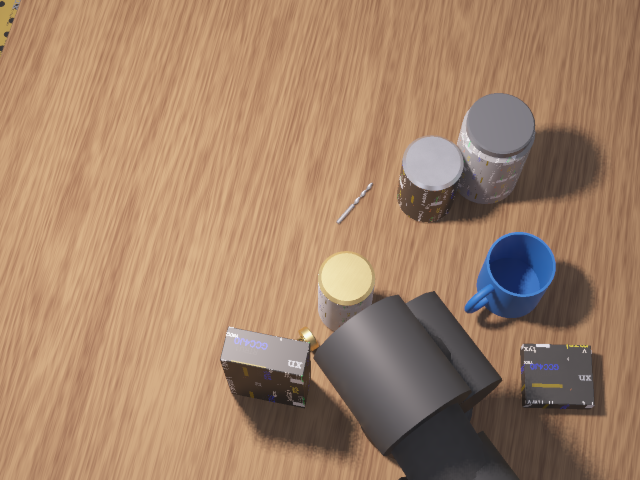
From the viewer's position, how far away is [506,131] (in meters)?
1.265

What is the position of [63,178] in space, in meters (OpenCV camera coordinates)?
(-0.337, -0.081, 1.408)

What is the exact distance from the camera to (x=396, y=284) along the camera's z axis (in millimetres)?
1356

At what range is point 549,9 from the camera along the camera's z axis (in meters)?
1.501

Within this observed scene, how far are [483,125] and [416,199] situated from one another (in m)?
0.126

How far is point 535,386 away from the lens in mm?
1282

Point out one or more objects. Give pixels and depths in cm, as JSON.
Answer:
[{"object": "can", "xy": [429, 178], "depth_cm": 128.8}]

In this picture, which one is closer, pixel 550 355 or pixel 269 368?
pixel 269 368

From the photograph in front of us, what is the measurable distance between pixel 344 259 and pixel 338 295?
0.044 metres

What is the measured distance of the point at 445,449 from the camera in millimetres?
991

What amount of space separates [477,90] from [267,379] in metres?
0.520

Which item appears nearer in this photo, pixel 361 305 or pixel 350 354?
pixel 350 354

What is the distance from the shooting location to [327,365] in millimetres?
1010

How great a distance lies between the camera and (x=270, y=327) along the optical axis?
52.57 inches

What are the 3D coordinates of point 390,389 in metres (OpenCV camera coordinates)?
(0.064, 0.135, 0.972)

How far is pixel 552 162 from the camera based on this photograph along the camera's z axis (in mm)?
1417

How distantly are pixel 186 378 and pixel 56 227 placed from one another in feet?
0.871

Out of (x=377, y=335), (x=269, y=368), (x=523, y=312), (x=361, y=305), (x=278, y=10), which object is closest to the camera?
(x=377, y=335)
